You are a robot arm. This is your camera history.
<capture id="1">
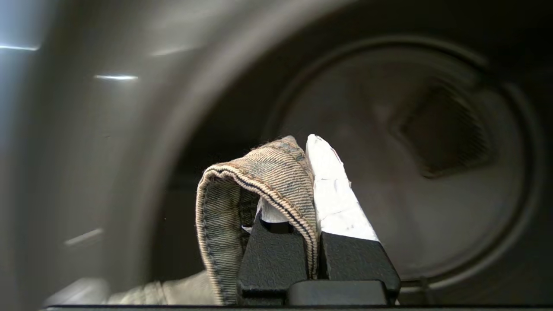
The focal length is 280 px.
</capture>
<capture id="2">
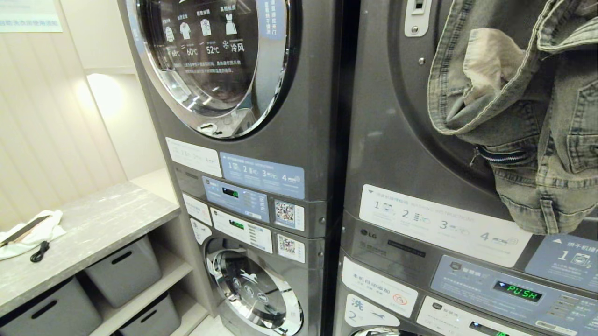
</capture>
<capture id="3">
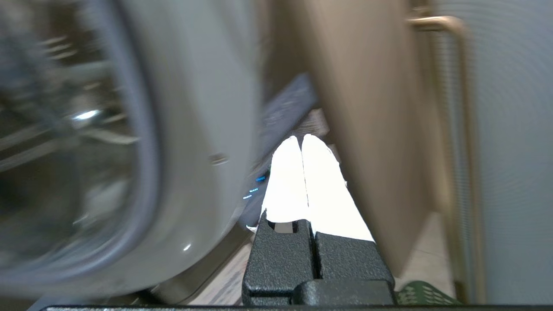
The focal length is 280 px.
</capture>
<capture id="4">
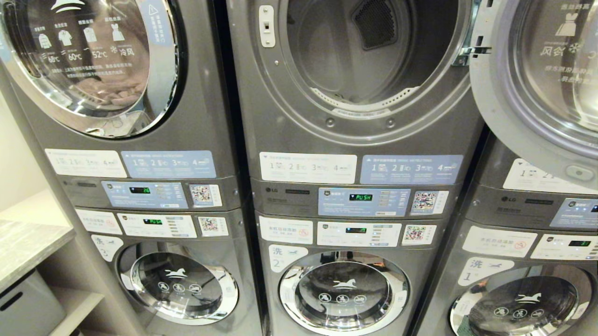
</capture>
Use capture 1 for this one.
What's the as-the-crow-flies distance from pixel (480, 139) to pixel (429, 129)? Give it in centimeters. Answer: 10.7 cm
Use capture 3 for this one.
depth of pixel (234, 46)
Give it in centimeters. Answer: 15.2 cm
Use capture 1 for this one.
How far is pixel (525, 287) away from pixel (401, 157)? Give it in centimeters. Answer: 37.4 cm
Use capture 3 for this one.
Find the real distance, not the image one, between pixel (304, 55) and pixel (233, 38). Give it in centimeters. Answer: 69.3 cm
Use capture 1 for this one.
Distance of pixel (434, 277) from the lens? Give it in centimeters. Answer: 70.9 cm
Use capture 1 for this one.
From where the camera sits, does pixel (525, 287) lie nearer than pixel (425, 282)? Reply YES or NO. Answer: YES
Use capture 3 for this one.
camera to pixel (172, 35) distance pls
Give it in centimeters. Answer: 14.5 cm
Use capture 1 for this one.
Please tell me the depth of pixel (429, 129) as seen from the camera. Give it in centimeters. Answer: 66.4 cm
